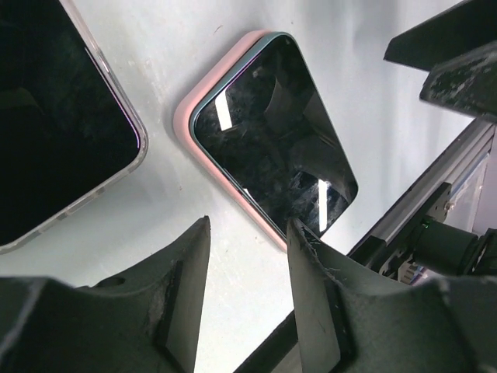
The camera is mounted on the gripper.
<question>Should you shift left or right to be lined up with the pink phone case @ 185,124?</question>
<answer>left</answer>
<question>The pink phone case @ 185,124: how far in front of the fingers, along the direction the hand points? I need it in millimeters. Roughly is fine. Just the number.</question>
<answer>30</answer>
